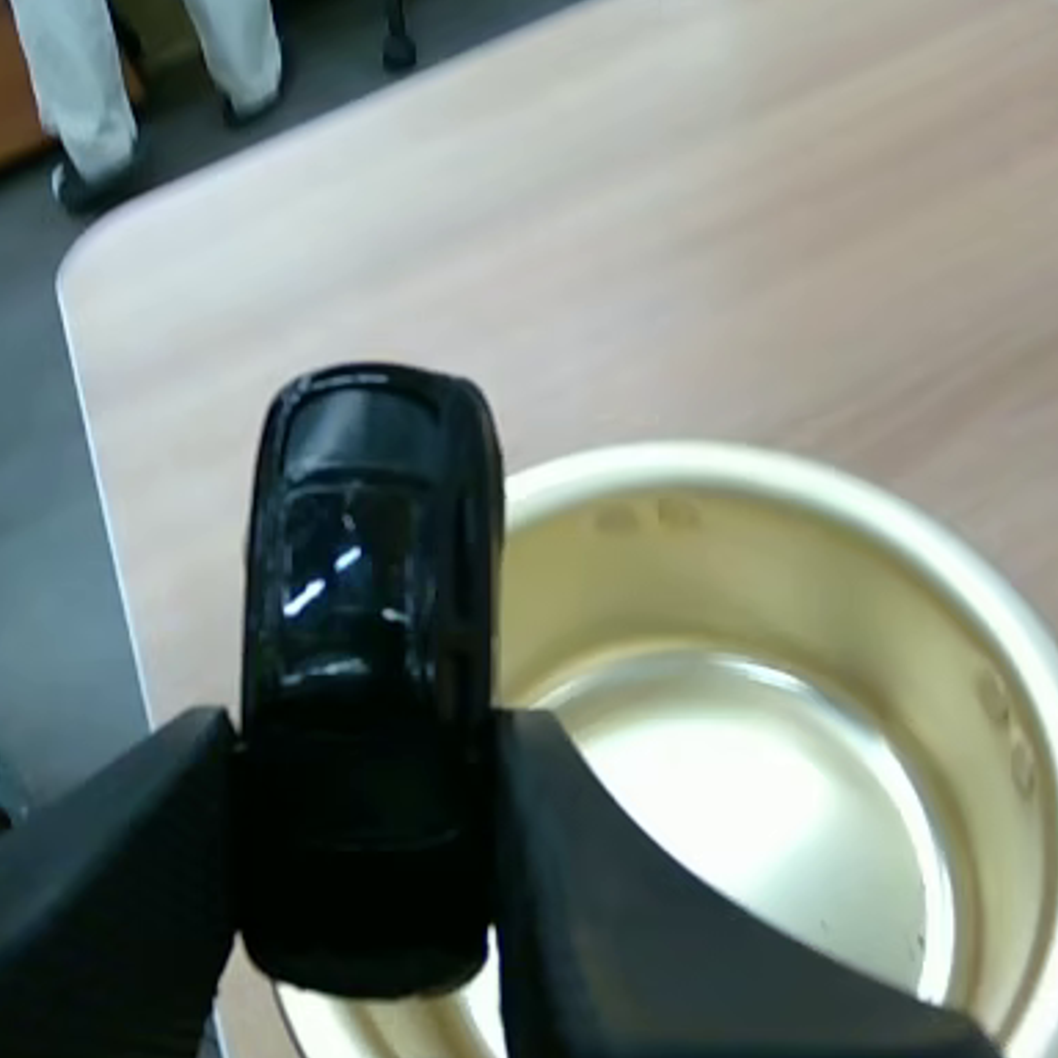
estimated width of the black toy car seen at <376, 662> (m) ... 0.026
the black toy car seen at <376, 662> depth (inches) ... 4.2
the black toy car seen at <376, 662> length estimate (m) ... 0.068
